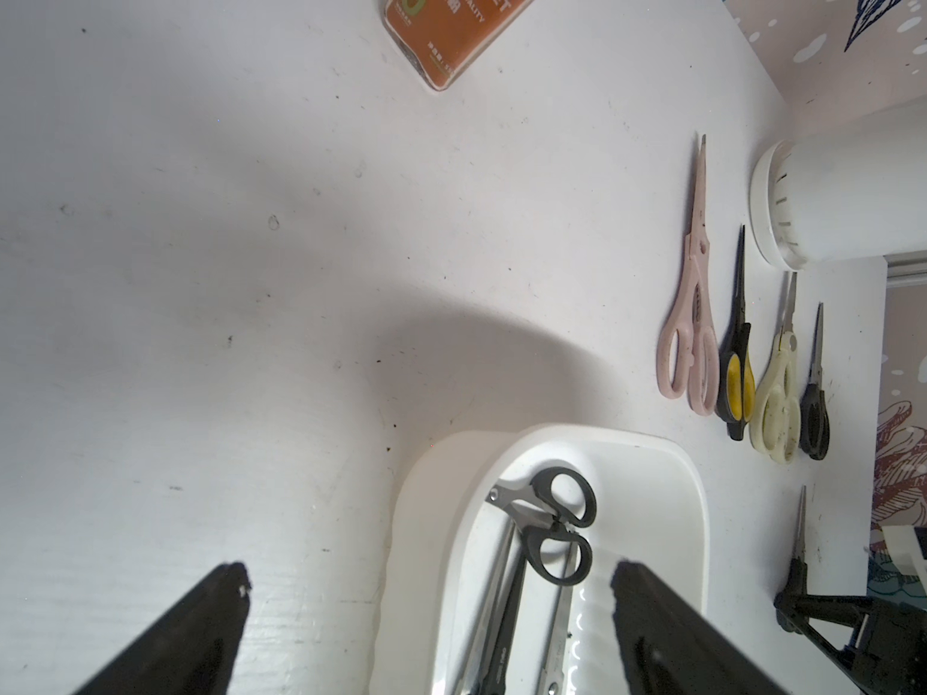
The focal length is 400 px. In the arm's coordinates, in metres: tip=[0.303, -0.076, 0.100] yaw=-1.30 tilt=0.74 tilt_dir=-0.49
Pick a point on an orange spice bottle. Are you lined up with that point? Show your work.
Orange spice bottle: pixel (444, 31)
Where the gripper would land if it went straight down: (318, 487)
Gap right in the picture ≈ 0.044 m
Gap up in the picture ≈ 0.183 m
Picture right, in the arm's axes = (cos(yaw), sin(yaw)) = (cos(-1.30), sin(-1.30)) = (0.267, -0.964)
Picture up, in the arm's axes = (-sin(yaw), cos(yaw)) = (0.964, 0.267)
Move = gap right · picture right + gap up · picture up = 0.044 · (0.267, -0.964) + 0.183 · (0.964, 0.267) = (0.188, 0.006) m
Target = tip + move = (0.303, -0.076) + (0.188, 0.006) = (0.491, -0.070) m
Length of the move = √(0.188² + 0.006²) = 0.188 m
Lined up (within 0.02 m)? 0.188 ≥ 0.02, so no
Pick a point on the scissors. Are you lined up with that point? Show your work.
Scissors: pixel (696, 372)
Where the gripper would land if it went straight down: (318, 487)
Gap right in the picture ≈ 0.290 m
Gap up in the picture ≈ 0.044 m
Picture right, in the arm's axes = (cos(yaw), sin(yaw)) = (cos(-1.30), sin(-1.30)) = (0.267, -0.964)
Picture up, in the arm's axes = (-sin(yaw), cos(yaw)) = (0.964, 0.267)
Move = gap right · picture right + gap up · picture up = 0.290 · (0.267, -0.964) + 0.044 · (0.964, 0.267) = (0.120, -0.268) m
Target = tip + move = (0.303, -0.076) + (0.120, -0.268) = (0.423, -0.344) m
Length of the move = √(0.120² + (-0.268)²) = 0.294 m
Lined up (within 0.02 m)? 0.294 ≥ 0.02, so no
